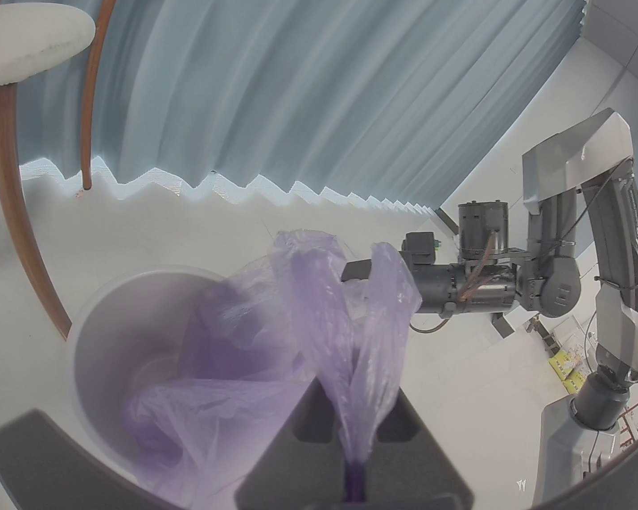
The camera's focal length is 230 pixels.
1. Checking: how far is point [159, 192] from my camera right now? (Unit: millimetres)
610
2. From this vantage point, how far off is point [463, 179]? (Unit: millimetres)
2135
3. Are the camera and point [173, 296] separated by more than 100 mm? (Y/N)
Y
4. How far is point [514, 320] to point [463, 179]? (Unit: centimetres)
163.0
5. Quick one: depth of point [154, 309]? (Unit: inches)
11.0
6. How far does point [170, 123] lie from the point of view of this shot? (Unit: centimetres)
53.3
